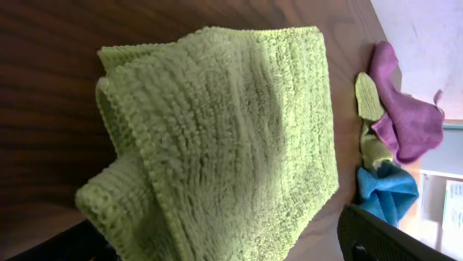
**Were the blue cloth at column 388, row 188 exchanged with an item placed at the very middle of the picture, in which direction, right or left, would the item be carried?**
Right.

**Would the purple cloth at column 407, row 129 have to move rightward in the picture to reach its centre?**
No.

